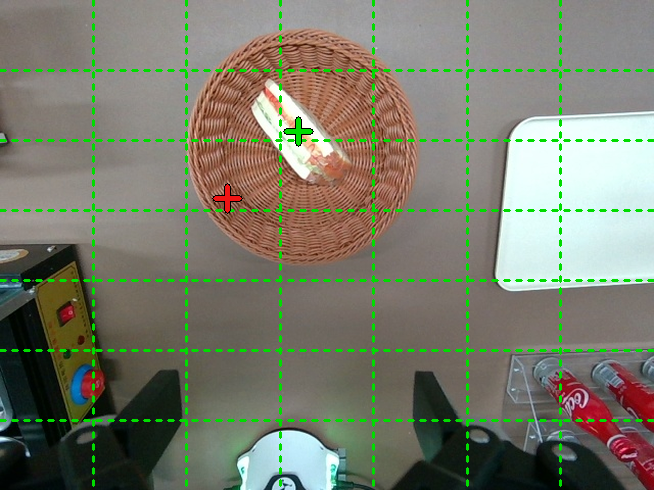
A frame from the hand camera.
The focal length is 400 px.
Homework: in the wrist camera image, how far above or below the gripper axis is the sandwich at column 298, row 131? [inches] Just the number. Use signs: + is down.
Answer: -5.4
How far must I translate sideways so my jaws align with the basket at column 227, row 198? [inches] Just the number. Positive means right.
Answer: -5.0
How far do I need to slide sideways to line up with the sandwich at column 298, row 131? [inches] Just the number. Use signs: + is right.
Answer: -0.9
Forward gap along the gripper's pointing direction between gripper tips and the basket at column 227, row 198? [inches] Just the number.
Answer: 15.7
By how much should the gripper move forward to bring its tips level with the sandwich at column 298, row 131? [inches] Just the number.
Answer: 12.2
